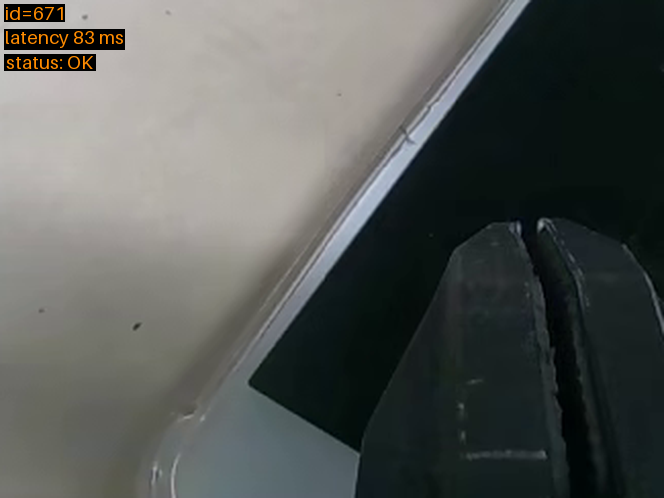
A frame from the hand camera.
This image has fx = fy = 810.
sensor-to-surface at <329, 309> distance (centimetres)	11.0
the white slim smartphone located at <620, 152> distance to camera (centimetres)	11.9
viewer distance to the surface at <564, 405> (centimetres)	6.4
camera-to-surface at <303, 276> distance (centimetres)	11.3
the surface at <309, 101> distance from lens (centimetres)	13.1
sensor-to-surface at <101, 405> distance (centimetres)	10.7
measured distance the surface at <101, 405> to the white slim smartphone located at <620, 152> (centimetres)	8.1
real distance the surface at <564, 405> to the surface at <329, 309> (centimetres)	4.9
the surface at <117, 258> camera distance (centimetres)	11.9
